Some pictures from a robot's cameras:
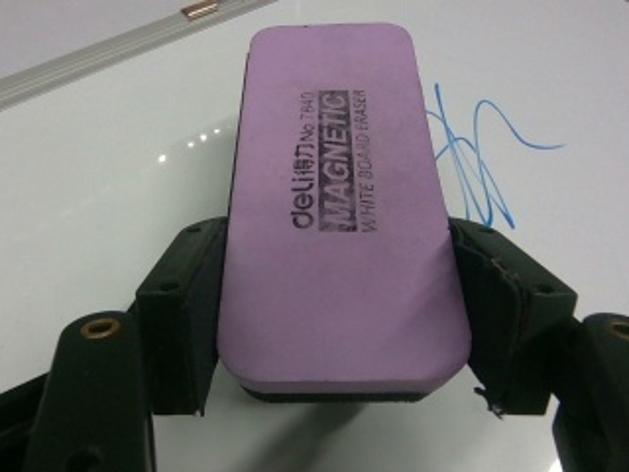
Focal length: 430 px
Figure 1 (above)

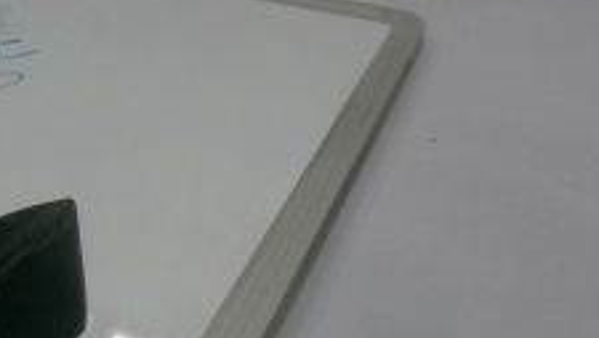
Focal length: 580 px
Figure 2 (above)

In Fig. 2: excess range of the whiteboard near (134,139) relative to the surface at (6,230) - 175 millimeters
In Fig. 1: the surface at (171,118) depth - 179 millimeters
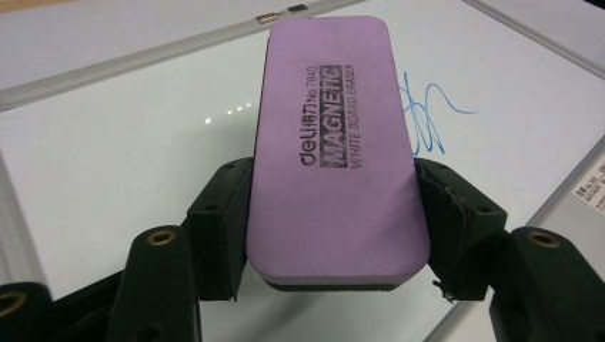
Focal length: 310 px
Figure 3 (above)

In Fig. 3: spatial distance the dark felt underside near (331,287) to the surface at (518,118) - 232 millimeters
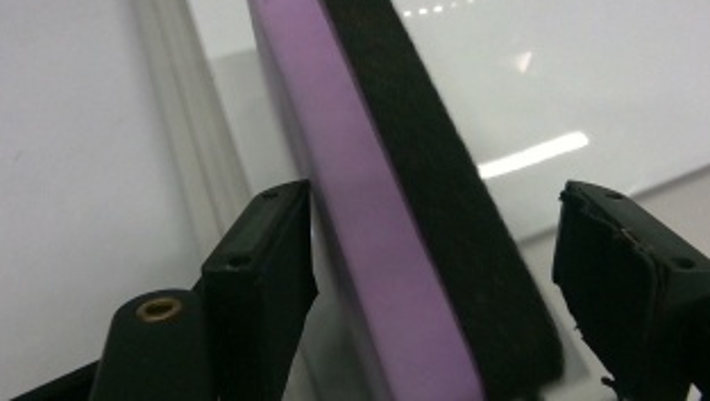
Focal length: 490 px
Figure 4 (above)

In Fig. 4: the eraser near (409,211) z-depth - 79 millimeters
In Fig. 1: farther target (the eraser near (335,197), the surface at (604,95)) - The surface at (604,95)
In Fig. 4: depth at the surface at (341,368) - 115 millimeters
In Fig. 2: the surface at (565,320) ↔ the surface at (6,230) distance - 172 millimeters
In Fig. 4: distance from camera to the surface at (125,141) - 161 millimeters
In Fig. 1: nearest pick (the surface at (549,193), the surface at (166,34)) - The surface at (549,193)
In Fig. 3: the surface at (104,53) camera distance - 231 millimeters
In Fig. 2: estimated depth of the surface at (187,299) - 187 millimeters
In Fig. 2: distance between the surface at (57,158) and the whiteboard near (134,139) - 32 millimeters
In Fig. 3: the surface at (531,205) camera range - 189 millimeters
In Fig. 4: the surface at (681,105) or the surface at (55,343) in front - The surface at (55,343)
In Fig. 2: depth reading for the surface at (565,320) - 185 millimeters
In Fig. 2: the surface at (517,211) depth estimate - 223 millimeters
